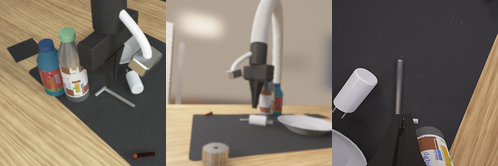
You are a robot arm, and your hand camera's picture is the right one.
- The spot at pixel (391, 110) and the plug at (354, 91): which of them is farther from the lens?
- The spot at pixel (391, 110).
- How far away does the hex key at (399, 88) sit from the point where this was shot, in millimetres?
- 133 millimetres.
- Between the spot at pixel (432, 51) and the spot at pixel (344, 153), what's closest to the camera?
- The spot at pixel (432, 51).
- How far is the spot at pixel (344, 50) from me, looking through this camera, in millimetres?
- 121 millimetres.
